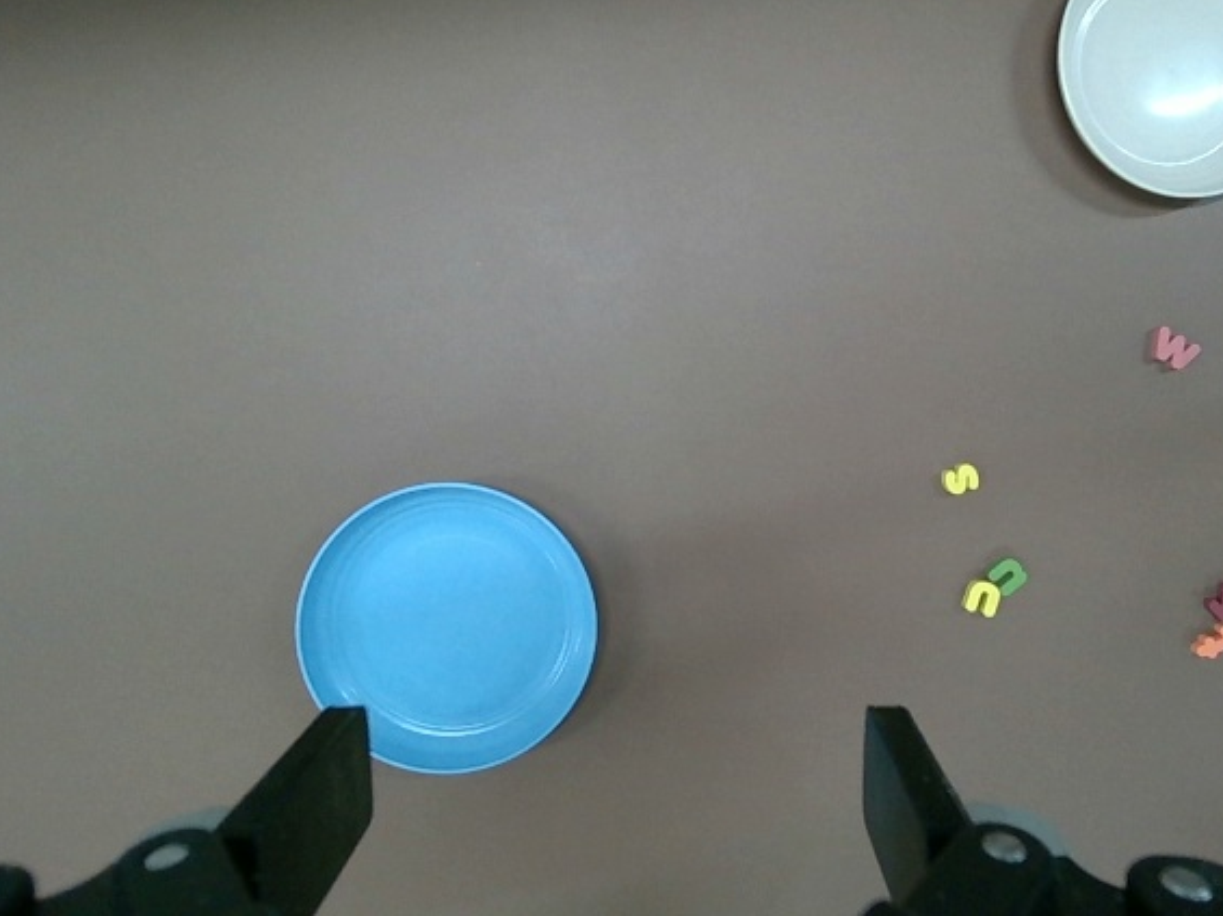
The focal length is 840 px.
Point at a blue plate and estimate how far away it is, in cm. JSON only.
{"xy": [446, 622], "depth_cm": 57.9}
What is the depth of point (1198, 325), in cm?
62.2
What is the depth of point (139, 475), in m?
0.563
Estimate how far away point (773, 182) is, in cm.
59.1
